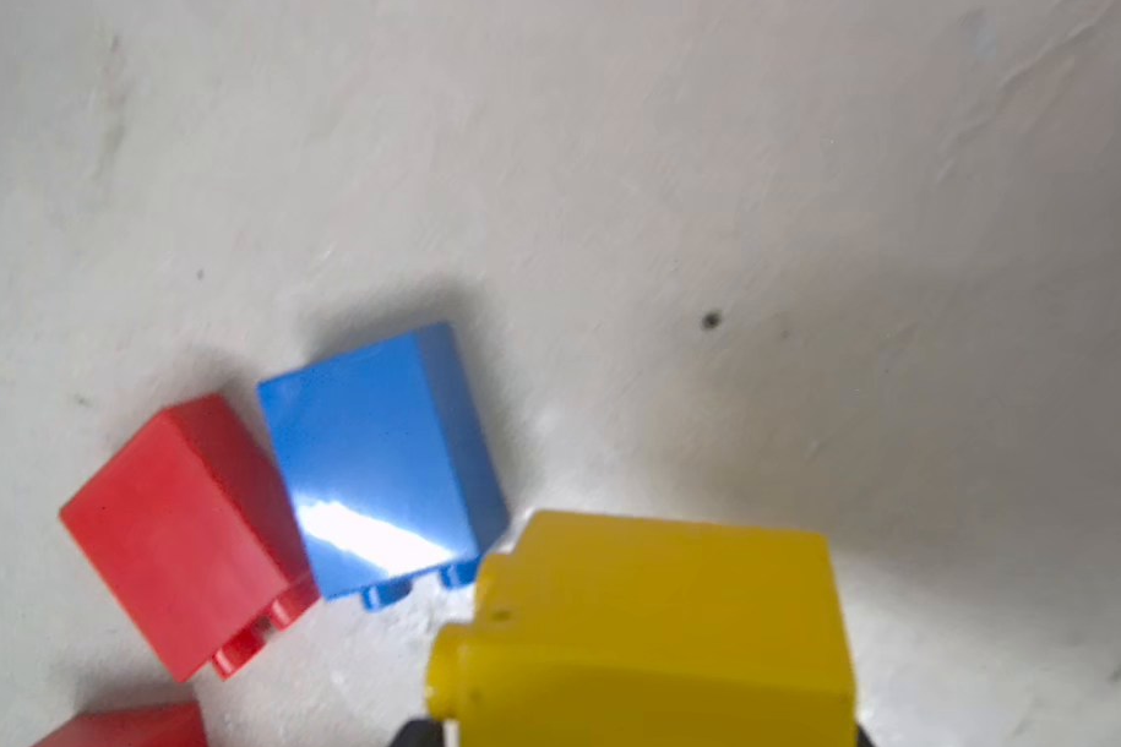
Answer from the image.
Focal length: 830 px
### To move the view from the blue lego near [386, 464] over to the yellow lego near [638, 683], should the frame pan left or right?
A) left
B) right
B

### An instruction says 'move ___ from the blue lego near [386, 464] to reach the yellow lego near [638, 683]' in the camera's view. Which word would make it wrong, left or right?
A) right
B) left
B

